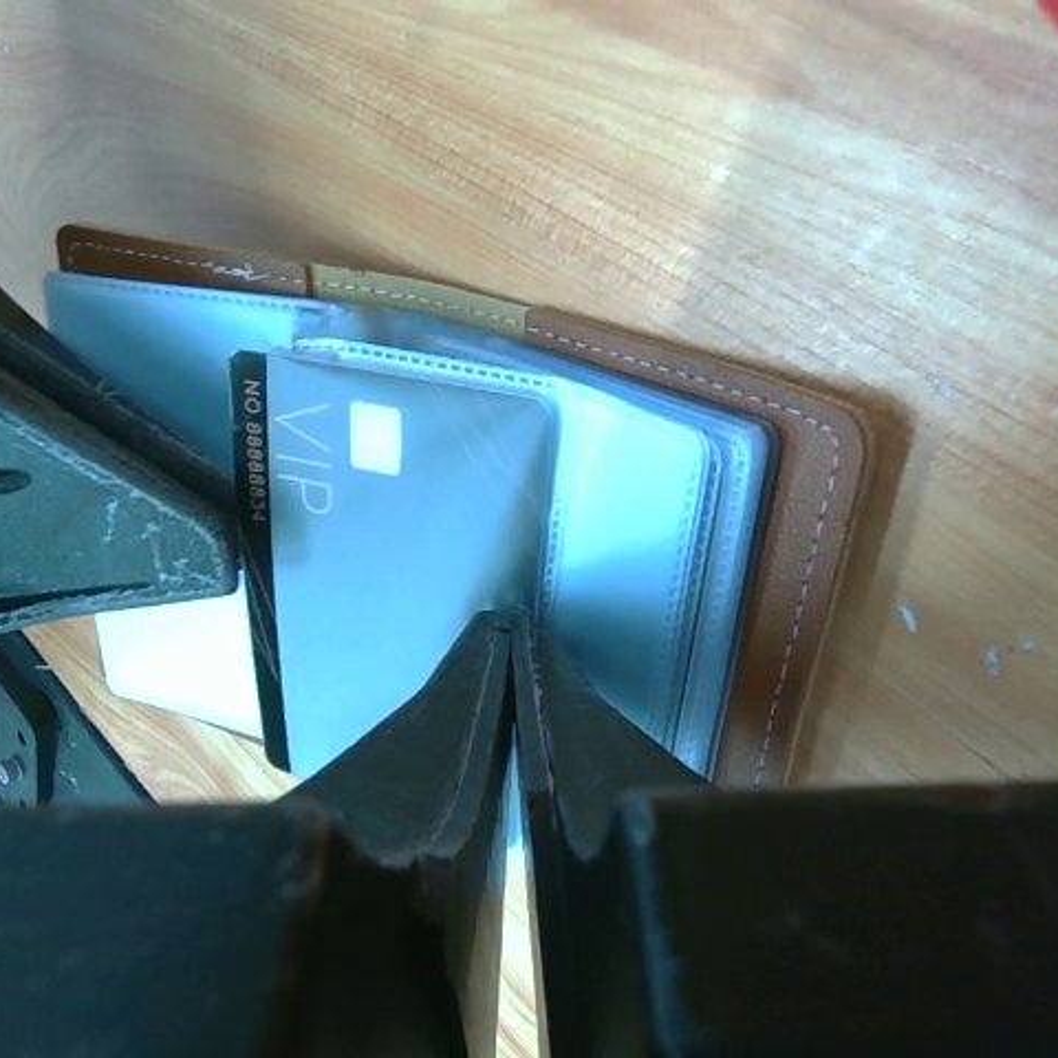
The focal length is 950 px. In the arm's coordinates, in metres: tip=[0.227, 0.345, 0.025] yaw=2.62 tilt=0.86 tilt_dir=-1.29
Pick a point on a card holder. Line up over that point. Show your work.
Card holder: at (818, 479)
Where the gripper would land: (553, 606)
Offset right in the image: about 0.047 m
Offset up in the image: about 0.031 m
Image right, in the arm's axes = (cos(yaw), sin(yaw)) = (cos(2.62), sin(2.62)) = (-0.867, 0.498)
Image up, in the arm's axes = (-sin(yaw), cos(yaw)) = (-0.498, -0.867)
Move = offset right * image right + offset up * image up = 0.047 * (-0.867, 0.498) + 0.031 * (-0.498, -0.867) = (-0.056, -0.003) m
Target = tip + move = (0.227, 0.345) + (-0.056, -0.003) = (0.171, 0.342) m
Distance to move = sqrt((-0.056)^2 + (-0.003)^2) = 0.056 m
Already lined up (within 0.02 m)? 0.056 >= 0.02, so no
